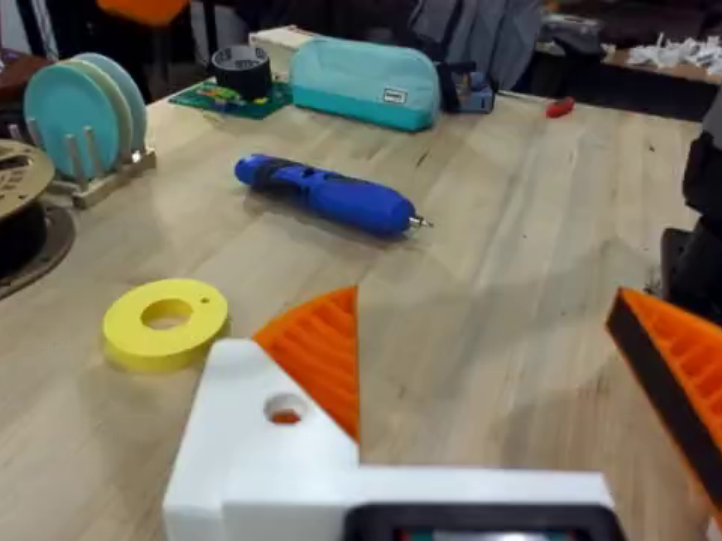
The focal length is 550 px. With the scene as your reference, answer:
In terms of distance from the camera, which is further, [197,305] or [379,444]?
[197,305]

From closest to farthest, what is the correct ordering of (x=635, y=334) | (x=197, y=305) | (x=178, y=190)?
(x=635, y=334) < (x=197, y=305) < (x=178, y=190)

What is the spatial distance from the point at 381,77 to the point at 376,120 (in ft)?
0.189

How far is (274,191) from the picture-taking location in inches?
22.71

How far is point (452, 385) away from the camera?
38.0 centimetres

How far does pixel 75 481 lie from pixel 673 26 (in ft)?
7.117

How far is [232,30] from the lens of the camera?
2030mm

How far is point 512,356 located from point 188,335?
236 millimetres

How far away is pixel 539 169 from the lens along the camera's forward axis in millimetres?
682

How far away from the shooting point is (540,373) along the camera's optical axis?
393mm

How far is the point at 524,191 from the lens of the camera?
0.629 m

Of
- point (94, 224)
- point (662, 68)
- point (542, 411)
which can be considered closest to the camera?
point (542, 411)

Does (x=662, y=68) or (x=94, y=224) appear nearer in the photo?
(x=94, y=224)

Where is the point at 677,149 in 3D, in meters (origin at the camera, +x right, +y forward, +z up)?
(0.435, 0.760, 0.166)

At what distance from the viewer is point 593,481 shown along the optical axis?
10.3 centimetres

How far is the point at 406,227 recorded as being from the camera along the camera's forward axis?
0.522m

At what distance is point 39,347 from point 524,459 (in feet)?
1.116

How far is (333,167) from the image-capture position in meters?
0.658

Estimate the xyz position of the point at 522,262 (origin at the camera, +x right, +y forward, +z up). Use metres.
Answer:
(0.150, 0.510, 0.008)

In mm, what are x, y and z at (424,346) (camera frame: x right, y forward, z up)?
(48, 411, -57)

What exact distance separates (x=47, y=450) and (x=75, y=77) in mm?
385

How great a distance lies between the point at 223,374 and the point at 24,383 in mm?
296

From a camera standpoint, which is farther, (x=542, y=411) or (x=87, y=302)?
(x=87, y=302)
